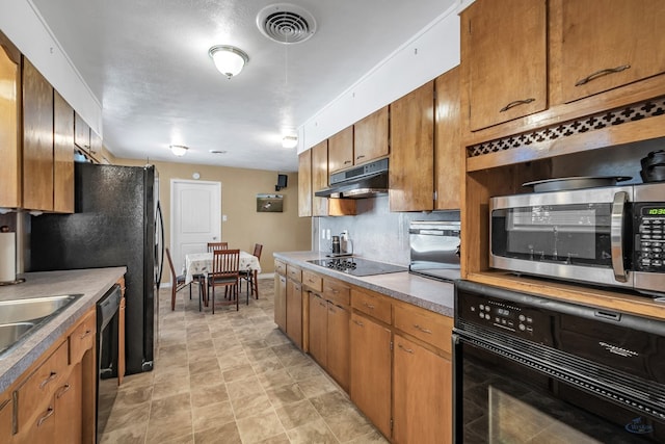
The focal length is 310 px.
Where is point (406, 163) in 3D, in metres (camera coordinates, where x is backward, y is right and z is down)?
(-2.10, 0.51, -0.40)

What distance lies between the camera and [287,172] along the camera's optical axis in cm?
719

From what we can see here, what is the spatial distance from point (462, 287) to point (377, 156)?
1435 millimetres

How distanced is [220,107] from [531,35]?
2974 mm

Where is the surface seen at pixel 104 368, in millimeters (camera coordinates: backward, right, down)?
(-2455, -1834, 1178)

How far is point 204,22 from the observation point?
6.21ft

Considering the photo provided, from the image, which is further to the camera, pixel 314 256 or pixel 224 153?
pixel 224 153

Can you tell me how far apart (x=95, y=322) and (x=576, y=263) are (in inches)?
91.7

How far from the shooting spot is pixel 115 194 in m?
2.60

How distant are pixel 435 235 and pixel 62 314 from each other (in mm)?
2041

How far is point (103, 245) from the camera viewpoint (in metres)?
2.58

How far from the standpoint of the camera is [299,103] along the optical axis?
3160mm

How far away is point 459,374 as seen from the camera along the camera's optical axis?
124cm

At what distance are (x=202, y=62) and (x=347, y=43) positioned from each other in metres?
1.15

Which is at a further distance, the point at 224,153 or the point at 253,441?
the point at 224,153

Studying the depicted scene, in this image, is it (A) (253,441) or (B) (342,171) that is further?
(B) (342,171)

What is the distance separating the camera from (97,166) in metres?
2.58

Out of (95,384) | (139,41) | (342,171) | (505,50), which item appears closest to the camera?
(505,50)

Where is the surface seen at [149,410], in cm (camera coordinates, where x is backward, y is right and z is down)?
(-214, -129, 132)

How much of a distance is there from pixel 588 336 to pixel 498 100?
856mm

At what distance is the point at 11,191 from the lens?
1.56m

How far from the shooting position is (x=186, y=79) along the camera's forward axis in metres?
2.65

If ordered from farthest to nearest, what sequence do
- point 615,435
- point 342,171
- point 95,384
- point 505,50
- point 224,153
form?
point 224,153 → point 342,171 → point 95,384 → point 505,50 → point 615,435
